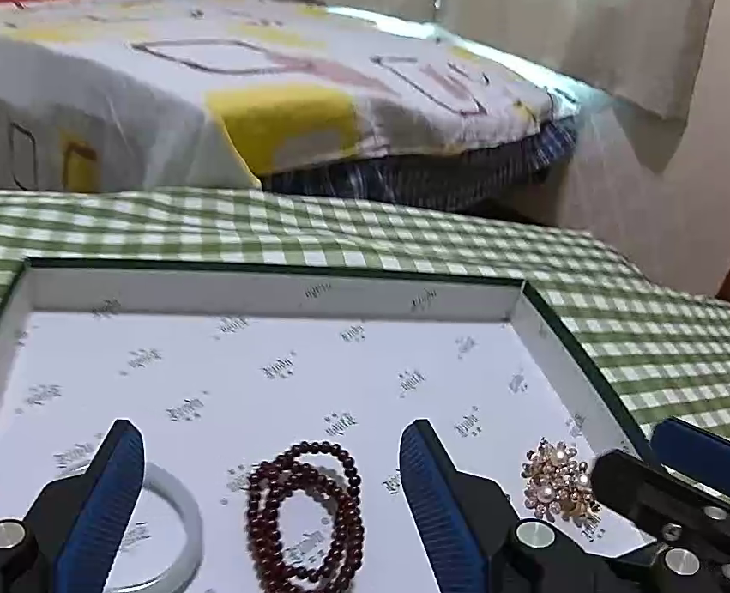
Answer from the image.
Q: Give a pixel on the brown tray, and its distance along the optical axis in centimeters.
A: not in view
Q: Work out how far the surface at (3,126) is from the surface at (151,106).
A: ~40.9 cm
Q: Find the gold-and-pearl brooch. Give the pixel, then the depth in centimeters.
A: (557,481), 24.7 cm
Q: Do you have the shallow white tray in sight? (Y/N)
A: Y
